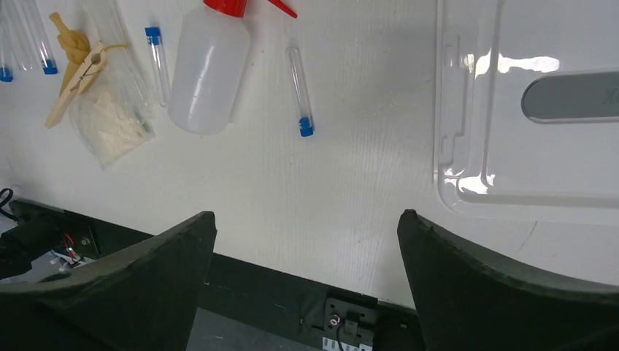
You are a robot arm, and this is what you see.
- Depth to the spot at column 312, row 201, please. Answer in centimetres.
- roughly 35.8 cm
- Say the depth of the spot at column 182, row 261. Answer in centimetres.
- roughly 10.9 cm
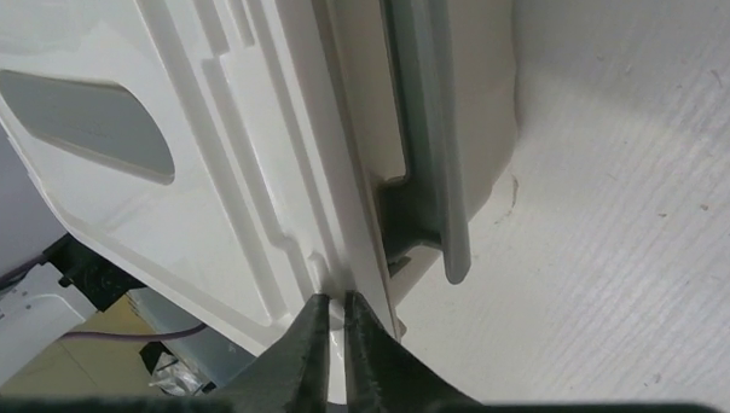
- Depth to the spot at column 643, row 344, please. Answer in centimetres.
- roughly 27.4 cm
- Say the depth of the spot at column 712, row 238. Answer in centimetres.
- roughly 22.5 cm
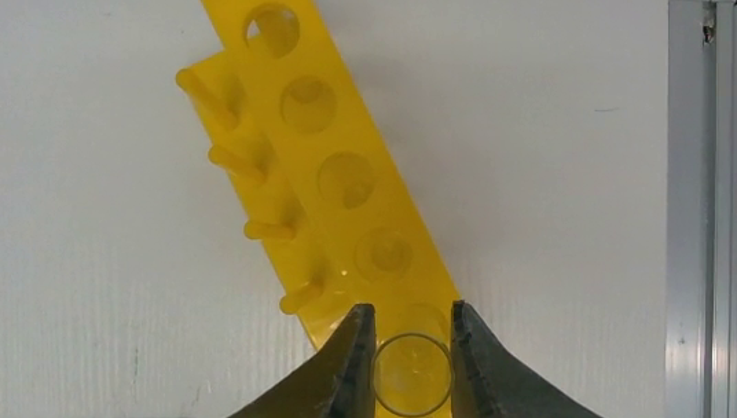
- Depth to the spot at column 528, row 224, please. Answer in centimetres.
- roughly 31.2 cm
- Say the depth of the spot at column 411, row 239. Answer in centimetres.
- roughly 21.0 cm
